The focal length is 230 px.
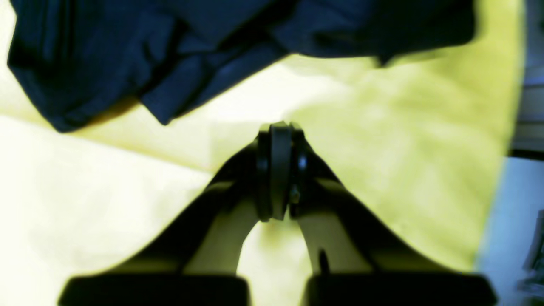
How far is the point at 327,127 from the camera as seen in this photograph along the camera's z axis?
12.6 centimetres

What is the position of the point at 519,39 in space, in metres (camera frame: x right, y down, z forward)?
(0.156, -0.075, 0.145)

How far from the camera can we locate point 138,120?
0.354ft

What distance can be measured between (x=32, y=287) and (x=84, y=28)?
0.12 m

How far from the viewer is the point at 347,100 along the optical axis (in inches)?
4.98

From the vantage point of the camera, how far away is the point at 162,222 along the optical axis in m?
0.11

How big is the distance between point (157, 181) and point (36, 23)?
0.277 ft

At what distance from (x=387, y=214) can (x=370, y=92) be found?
72 mm

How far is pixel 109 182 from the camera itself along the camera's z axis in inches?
4.24

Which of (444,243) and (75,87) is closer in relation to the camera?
(75,87)

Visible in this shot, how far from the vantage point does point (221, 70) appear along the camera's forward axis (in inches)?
4.46

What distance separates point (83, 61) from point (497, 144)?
9.35 inches

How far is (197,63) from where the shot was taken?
111 millimetres

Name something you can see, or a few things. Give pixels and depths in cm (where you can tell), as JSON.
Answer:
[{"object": "yellow cloth", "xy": [404, 169], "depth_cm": 13.6}, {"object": "T-shirt", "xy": [169, 55]}]

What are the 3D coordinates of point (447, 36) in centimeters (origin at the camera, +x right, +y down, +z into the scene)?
(9.8, -6.8, 13.0)

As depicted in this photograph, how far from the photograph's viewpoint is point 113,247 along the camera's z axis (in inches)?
4.36
